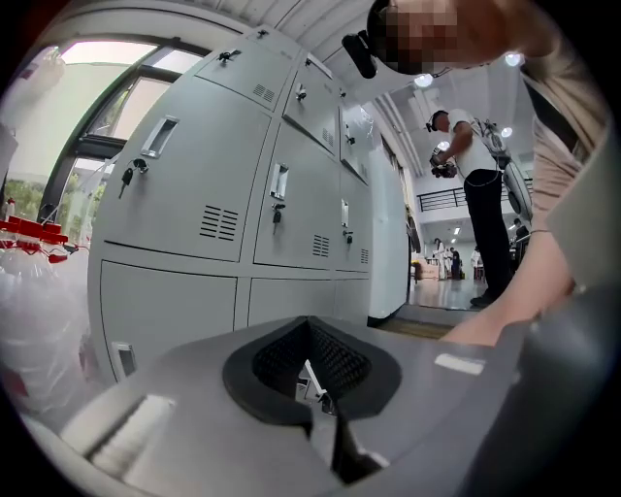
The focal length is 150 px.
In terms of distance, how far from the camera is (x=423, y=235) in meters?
5.26

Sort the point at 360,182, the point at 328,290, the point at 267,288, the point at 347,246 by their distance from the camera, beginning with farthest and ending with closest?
the point at 360,182 → the point at 347,246 → the point at 328,290 → the point at 267,288

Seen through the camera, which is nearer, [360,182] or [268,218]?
[268,218]

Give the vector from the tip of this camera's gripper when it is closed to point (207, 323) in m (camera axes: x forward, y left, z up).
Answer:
(0.119, 0.205, -0.095)

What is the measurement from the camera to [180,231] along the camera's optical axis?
0.21 m

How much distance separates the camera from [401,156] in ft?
14.70

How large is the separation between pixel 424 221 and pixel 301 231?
6935 mm

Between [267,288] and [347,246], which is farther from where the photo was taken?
[347,246]

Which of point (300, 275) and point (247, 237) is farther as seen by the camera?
point (300, 275)

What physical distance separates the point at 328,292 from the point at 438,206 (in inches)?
286.69

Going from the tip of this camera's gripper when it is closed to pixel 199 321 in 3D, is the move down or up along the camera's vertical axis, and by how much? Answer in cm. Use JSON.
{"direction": "down", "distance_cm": 8.9}

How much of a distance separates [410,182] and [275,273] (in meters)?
6.72

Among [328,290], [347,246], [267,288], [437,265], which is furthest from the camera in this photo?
[437,265]

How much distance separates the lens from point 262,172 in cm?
32.3

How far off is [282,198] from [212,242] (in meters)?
0.20

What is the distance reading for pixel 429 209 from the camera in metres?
5.17

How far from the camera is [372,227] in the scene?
0.71 m

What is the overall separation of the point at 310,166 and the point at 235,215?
0.960 ft

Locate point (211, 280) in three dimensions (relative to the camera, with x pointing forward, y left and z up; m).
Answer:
(0.243, 0.186, -0.063)

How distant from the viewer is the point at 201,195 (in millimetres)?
234

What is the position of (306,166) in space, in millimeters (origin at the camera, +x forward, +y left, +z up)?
(420, 10, 248)

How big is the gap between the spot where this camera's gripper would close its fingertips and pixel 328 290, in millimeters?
364

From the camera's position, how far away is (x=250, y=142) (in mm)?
300

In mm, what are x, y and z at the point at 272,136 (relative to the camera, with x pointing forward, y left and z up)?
(340, 102, 303)

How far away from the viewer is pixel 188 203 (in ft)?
0.72

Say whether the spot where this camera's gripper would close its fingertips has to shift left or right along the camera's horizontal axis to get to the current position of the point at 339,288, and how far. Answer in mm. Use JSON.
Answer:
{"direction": "right", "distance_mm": 96}

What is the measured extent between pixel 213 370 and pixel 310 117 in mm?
653
